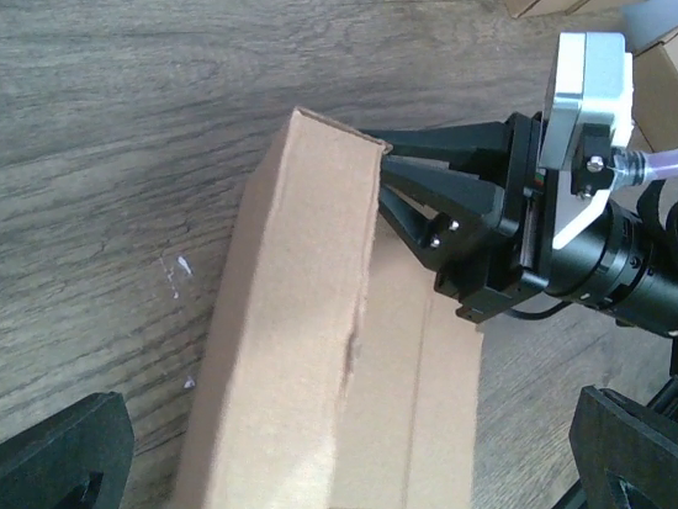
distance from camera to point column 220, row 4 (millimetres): 318
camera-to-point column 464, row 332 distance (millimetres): 353
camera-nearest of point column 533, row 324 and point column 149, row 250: point column 149, row 250
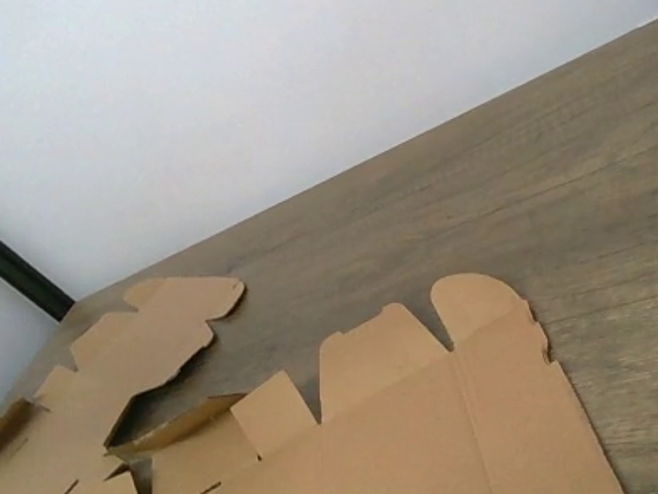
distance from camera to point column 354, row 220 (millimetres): 570
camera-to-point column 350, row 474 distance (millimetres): 339
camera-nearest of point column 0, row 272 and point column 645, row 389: point column 645, row 389
